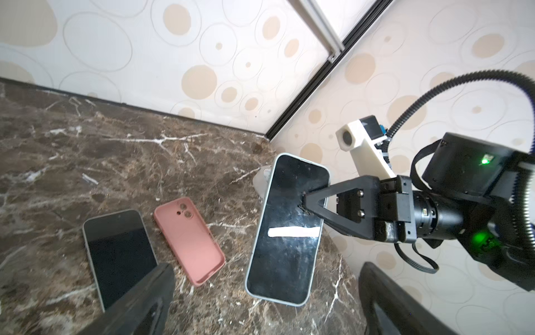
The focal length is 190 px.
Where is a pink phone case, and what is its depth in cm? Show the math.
Location: (199, 255)
Edge pixels: (168, 202), (211, 275)
Span in the image = √((211 - 168)² + (275 - 202)²) = 85 px
Real span ≈ 15.2 cm
Depth = focal length × real span / span in the image = 190 × 15.2 / 85 = 34.0 cm
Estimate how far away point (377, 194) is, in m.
0.21
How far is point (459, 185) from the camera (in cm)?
20.9
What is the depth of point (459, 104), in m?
0.54
